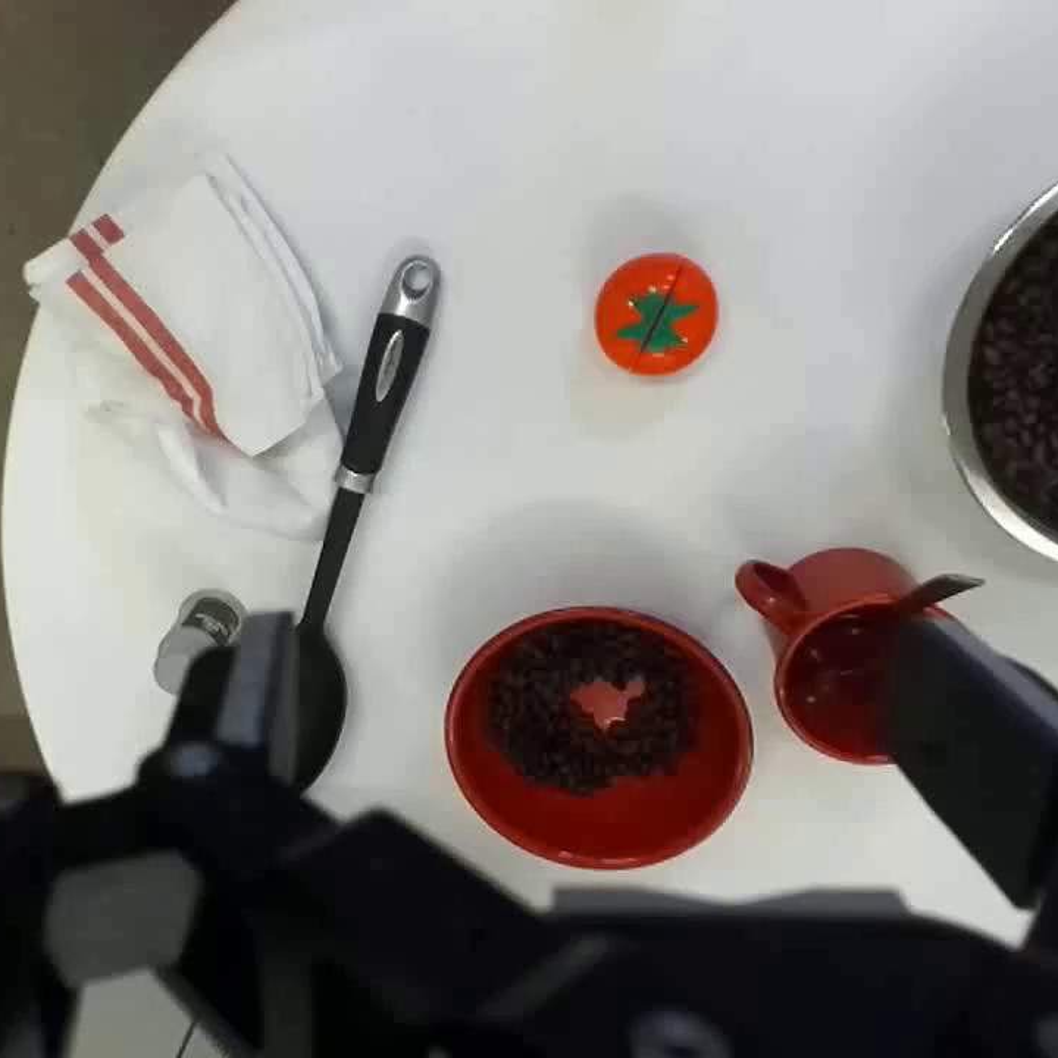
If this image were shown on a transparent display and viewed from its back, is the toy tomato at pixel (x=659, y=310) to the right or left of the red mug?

right

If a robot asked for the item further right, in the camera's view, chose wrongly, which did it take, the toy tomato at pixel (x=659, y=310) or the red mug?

the toy tomato

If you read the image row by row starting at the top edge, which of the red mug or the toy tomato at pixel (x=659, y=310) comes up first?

the toy tomato

